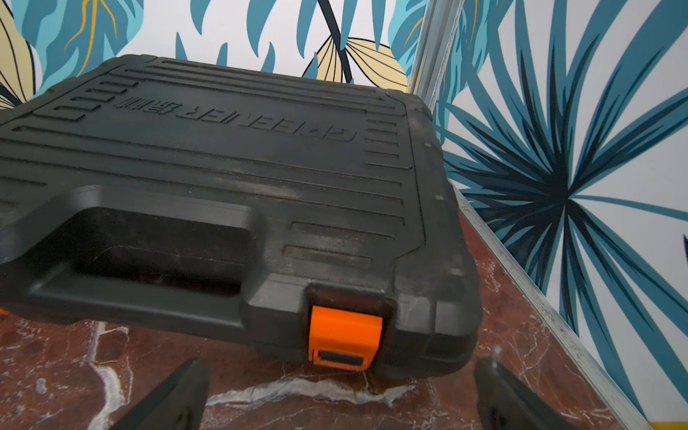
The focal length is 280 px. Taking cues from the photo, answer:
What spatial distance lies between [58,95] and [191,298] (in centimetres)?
23.3

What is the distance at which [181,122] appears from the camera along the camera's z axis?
230mm

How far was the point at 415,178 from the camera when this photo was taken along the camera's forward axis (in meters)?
0.210

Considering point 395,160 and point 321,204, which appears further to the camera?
point 395,160

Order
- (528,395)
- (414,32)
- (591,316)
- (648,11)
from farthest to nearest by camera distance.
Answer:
(414,32) > (591,316) > (648,11) > (528,395)

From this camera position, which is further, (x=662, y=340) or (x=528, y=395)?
(x=662, y=340)

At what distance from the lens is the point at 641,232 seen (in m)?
0.221

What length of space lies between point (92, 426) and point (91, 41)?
380 millimetres

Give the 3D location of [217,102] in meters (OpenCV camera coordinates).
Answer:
(-0.120, -0.100, 0.262)

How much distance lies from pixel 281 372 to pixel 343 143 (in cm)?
16.5

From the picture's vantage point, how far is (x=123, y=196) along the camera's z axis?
6.63 inches

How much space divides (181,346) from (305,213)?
0.396 ft

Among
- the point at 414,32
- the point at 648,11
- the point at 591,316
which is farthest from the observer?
the point at 414,32

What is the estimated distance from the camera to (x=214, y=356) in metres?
0.184

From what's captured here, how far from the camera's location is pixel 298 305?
13.7 cm

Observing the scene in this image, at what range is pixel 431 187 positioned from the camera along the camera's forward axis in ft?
0.667

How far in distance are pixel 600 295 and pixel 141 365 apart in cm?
36.9

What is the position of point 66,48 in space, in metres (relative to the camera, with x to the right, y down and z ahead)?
(-0.327, -0.183, 0.321)

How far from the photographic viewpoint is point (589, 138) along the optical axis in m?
0.247

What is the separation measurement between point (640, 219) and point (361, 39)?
1.200 ft

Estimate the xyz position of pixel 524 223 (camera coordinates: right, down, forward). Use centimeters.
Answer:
(20.5, 0.9, 32.1)

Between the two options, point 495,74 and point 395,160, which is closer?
point 395,160

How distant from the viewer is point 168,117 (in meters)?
0.233
